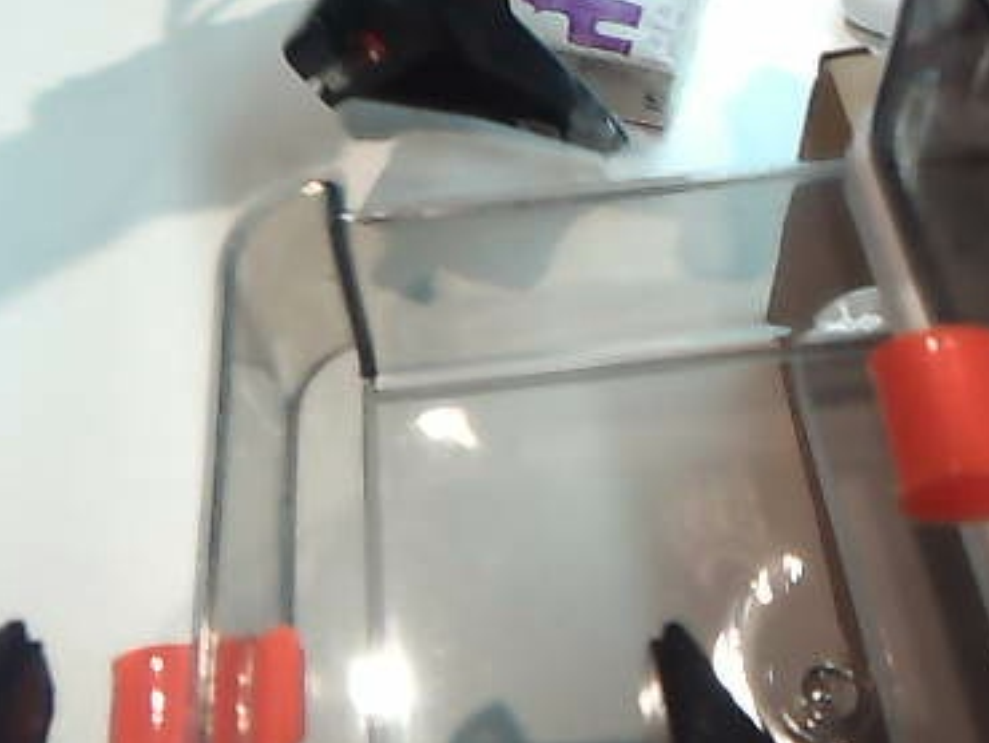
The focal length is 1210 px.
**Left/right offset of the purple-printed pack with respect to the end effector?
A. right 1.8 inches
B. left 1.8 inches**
A

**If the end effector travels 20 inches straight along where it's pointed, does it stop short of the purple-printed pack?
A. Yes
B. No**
B

